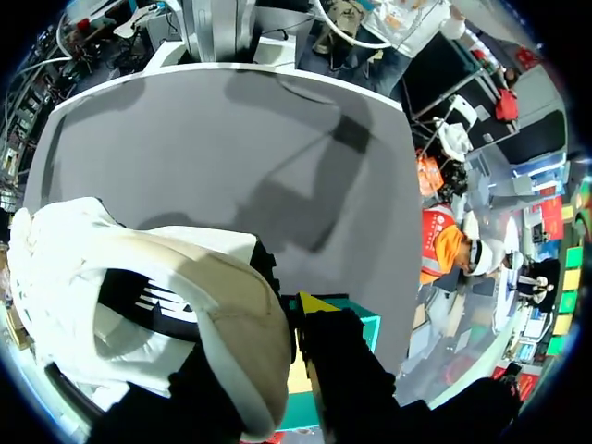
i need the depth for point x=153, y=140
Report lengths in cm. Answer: 37.8 cm
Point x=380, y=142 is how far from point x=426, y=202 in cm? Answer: 134.8 cm
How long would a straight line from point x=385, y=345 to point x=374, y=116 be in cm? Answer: 72.1 cm
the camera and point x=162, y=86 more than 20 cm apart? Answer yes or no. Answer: yes
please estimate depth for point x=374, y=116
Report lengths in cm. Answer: 52.8 cm
